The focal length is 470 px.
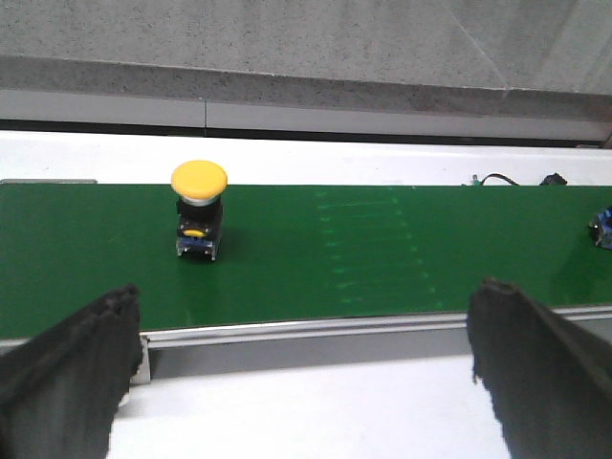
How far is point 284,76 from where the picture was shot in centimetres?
53.9

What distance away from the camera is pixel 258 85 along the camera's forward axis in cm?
54.3

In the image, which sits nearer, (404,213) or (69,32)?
(404,213)

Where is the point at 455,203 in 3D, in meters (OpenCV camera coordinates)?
(0.144, -0.005, 0.457)

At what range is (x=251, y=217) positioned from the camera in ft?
1.334

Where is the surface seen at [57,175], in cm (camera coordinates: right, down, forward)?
(-26.5, -3.5, 50.2)

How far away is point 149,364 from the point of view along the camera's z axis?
373 mm

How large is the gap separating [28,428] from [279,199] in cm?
36.3

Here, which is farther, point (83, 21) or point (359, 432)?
point (83, 21)

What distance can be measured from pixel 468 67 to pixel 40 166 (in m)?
0.529

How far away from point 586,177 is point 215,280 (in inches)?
21.34

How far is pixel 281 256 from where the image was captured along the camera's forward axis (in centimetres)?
38.2

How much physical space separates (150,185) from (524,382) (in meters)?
0.376

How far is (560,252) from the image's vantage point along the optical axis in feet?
1.406

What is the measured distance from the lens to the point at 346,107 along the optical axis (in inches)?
22.95

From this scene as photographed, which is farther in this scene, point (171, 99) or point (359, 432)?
point (171, 99)

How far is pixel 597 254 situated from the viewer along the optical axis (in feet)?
1.420

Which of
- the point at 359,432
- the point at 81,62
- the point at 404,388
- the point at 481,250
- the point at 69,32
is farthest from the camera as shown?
the point at 69,32

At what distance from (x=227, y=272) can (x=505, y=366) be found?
0.289m

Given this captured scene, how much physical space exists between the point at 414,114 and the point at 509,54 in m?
0.183

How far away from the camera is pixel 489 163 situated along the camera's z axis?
63.4 centimetres

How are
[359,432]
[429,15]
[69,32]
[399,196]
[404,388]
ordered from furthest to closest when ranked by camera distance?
[429,15] → [69,32] → [399,196] → [404,388] → [359,432]

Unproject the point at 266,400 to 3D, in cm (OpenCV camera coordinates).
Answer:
(-3.2, 14.9, 36.7)
